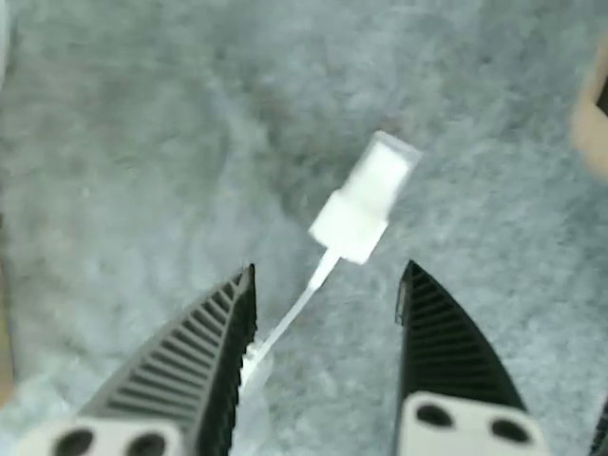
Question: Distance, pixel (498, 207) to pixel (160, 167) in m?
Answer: Approximately 0.123 metres.

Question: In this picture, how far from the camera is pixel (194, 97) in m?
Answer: Close to 0.150 metres.

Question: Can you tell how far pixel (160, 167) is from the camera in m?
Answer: Its depth is about 0.159 metres.

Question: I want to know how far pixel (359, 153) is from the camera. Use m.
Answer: 0.150 metres.

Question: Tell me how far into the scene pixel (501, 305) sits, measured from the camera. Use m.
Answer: Estimated at 0.162 metres.

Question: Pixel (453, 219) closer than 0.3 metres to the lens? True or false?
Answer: true

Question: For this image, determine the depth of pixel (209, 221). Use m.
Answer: Depth: 0.164 metres.

